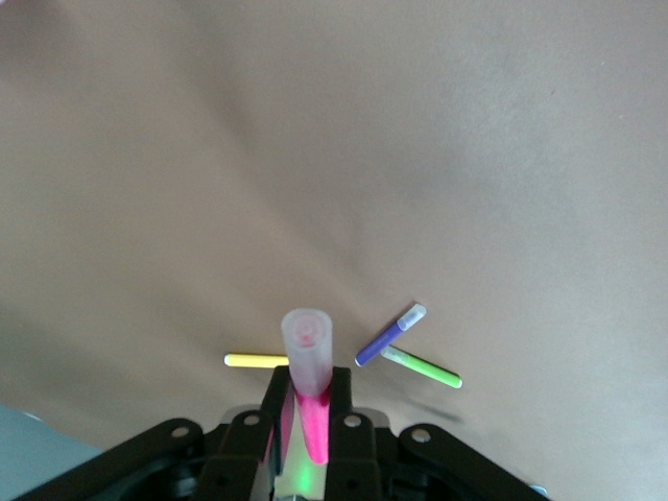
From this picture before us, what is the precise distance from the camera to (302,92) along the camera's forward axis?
301 millimetres

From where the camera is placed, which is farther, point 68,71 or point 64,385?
point 64,385

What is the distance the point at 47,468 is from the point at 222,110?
82.5 cm

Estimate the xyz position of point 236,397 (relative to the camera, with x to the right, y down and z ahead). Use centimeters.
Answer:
(-15.9, 22.6, 64.0)

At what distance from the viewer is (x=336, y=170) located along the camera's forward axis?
345 millimetres

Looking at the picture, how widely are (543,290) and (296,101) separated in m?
0.320

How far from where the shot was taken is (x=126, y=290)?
474 mm

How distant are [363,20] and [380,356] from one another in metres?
0.399

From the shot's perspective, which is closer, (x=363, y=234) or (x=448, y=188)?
(x=448, y=188)

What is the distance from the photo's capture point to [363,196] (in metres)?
0.363

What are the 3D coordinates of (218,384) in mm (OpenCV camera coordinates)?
(-181, 198, 616)

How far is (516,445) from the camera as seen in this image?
70.5 centimetres

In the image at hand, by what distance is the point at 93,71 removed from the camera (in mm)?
299

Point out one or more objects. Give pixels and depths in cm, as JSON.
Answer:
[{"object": "pink marker", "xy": [309, 389], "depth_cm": 14.0}]

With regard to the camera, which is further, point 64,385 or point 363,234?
point 64,385

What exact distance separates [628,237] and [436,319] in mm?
208

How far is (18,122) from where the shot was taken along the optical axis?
1.088 feet

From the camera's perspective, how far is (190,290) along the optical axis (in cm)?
46.7
